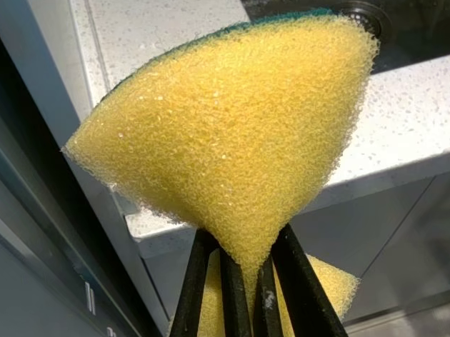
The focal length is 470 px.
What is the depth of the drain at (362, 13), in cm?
81.8
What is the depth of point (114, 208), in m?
0.35
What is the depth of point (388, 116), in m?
0.40
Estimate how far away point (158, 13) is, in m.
0.47
